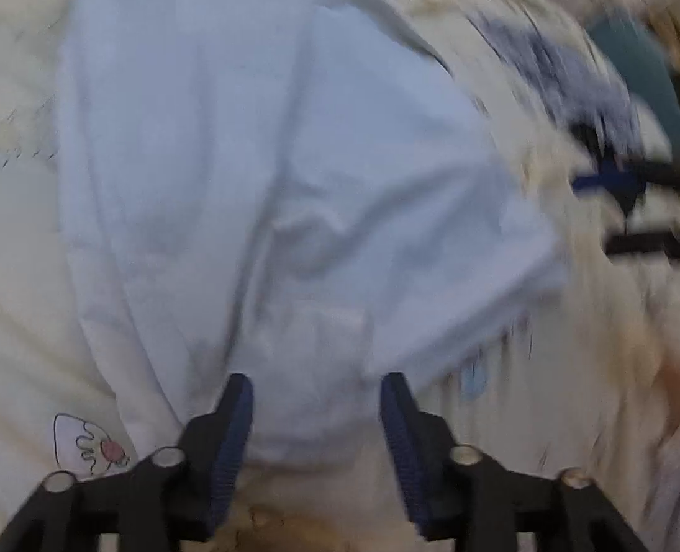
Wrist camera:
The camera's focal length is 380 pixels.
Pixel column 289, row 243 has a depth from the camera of 0.153 m.
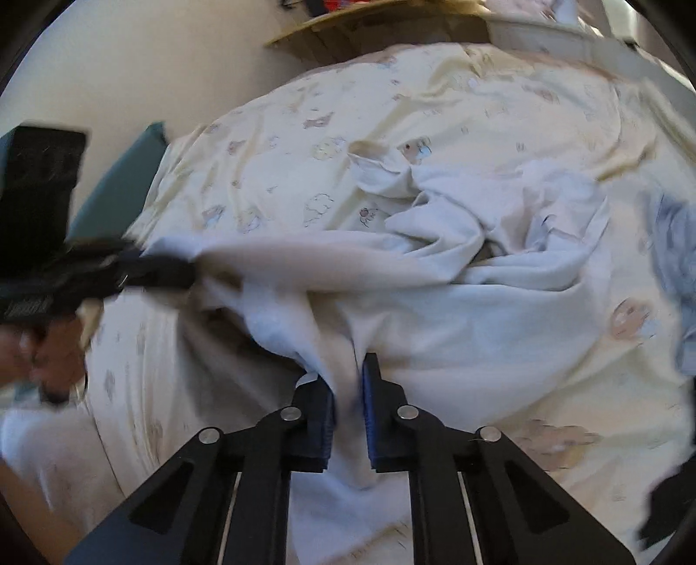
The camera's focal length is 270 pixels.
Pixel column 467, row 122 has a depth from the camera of 0.276 m.
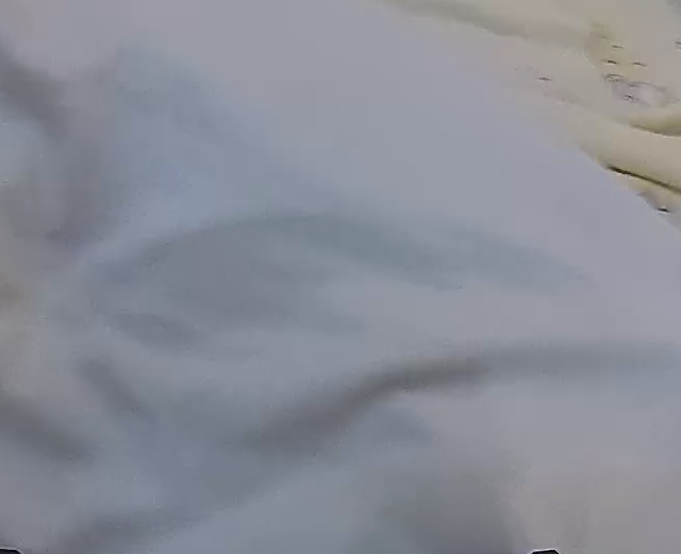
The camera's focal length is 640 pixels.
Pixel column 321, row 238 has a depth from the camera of 0.165 m.
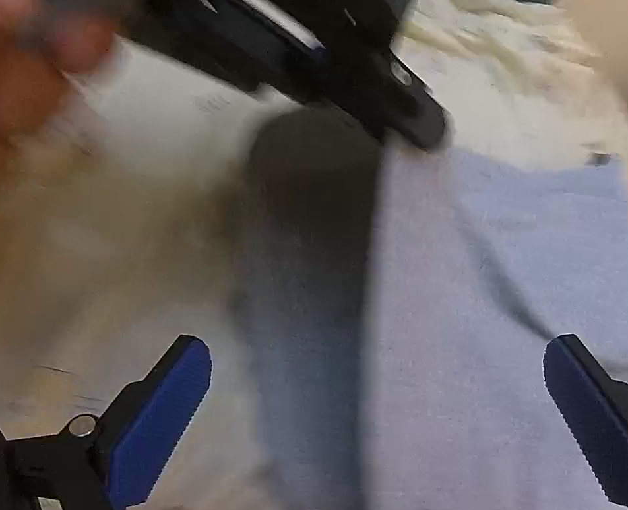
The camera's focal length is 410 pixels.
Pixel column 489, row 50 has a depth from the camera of 0.340 m.
